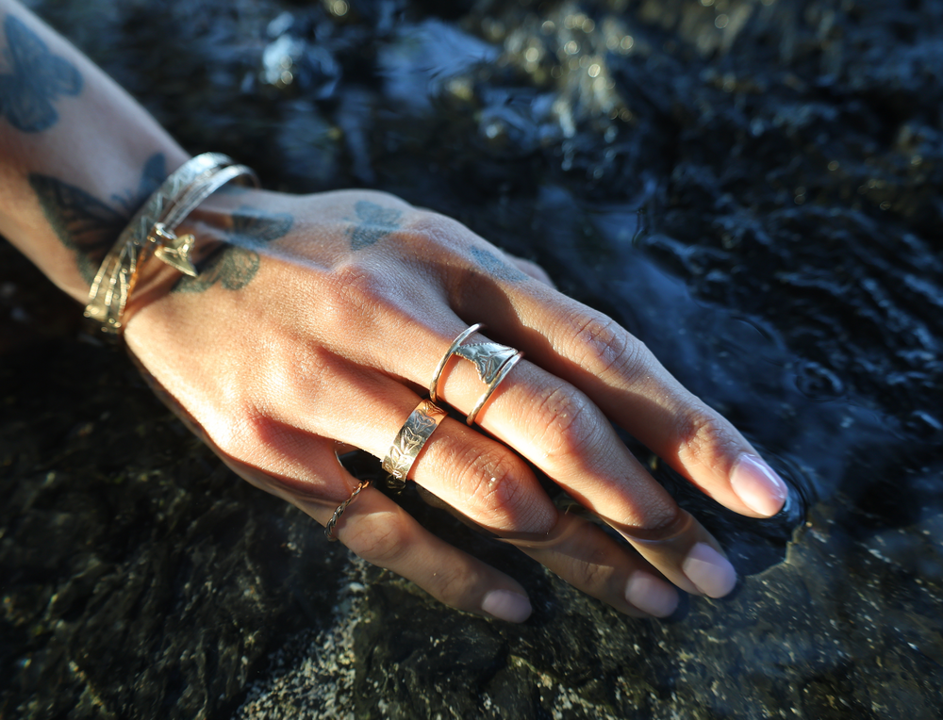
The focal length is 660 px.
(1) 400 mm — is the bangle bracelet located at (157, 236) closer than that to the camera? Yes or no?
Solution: Yes
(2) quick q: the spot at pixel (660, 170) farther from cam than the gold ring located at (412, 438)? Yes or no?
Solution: Yes
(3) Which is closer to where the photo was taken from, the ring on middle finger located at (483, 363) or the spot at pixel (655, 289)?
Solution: The ring on middle finger located at (483, 363)
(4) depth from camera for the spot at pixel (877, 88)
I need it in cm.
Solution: 24.5 cm
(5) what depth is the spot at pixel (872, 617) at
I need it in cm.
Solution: 14.0 cm
